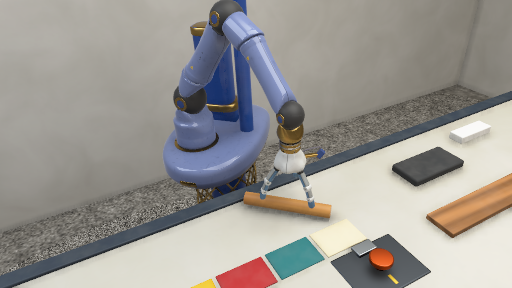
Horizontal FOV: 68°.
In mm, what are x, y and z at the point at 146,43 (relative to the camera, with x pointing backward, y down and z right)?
(-2203, -586, -639)

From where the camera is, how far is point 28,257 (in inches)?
84.49

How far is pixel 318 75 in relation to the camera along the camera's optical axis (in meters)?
2.91

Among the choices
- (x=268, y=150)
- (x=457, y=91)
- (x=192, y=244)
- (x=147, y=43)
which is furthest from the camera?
(x=457, y=91)

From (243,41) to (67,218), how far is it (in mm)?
1993

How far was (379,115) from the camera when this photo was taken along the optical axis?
3338 millimetres

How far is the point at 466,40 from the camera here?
3547mm

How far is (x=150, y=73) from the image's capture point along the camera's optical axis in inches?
90.40

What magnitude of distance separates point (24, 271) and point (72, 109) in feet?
4.57

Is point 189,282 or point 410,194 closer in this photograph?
point 189,282

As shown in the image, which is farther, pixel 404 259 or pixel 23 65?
pixel 23 65

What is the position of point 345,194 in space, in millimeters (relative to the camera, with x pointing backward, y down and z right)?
(-1187, 159, 281)

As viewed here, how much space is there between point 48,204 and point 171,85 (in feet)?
3.54

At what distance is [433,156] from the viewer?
1.29 metres

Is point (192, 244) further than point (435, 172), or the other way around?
point (435, 172)

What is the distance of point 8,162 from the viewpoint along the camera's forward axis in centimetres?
215.4

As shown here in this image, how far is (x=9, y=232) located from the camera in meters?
2.32

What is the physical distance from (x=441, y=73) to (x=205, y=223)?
3.27 m

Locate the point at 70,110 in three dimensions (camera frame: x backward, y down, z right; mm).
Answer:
(-2180, -193, -1070)

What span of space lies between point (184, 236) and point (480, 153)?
3.469ft

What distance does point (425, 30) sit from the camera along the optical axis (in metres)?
3.23

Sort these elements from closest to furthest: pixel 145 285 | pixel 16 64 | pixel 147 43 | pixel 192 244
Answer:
pixel 145 285 < pixel 192 244 < pixel 16 64 < pixel 147 43

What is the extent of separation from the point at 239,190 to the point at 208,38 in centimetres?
47.8
